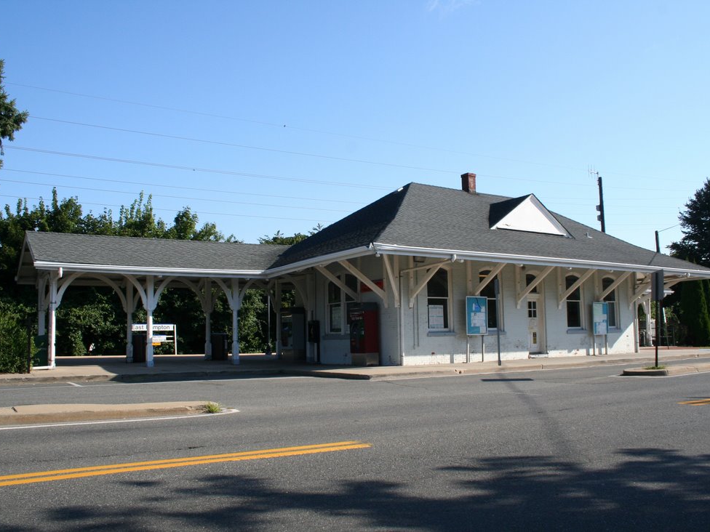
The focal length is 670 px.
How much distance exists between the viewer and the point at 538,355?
23.6 m

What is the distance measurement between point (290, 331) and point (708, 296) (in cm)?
2350

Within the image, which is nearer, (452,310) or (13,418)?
(13,418)

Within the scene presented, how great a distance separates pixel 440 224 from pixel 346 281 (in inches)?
145

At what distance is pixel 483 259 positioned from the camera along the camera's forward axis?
65.7 feet

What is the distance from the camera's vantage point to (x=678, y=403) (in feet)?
35.3

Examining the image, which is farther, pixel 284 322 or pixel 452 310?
pixel 284 322

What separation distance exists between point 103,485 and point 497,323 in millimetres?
15968

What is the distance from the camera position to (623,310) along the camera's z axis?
87.9ft

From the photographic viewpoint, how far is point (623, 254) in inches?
1028

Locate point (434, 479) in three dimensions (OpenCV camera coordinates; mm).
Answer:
(709, 1902, 5997)

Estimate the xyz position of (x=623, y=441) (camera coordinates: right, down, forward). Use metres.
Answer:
(3.09, 2.02, 7.73)

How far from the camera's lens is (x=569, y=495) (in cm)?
551

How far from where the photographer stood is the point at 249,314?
3756 cm

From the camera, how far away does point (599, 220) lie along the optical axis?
40110mm

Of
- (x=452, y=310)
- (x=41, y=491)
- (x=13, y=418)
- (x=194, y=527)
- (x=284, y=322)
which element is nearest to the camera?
(x=194, y=527)

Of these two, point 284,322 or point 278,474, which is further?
point 284,322

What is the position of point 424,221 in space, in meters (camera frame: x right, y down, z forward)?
(2.28, -1.47, 22.14)

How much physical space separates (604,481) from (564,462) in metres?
0.75

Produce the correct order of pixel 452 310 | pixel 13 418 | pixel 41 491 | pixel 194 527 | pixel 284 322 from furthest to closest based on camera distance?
pixel 284 322 → pixel 452 310 → pixel 13 418 → pixel 41 491 → pixel 194 527

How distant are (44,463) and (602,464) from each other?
5.48 meters

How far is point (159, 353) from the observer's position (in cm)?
3460

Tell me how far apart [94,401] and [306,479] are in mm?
7622
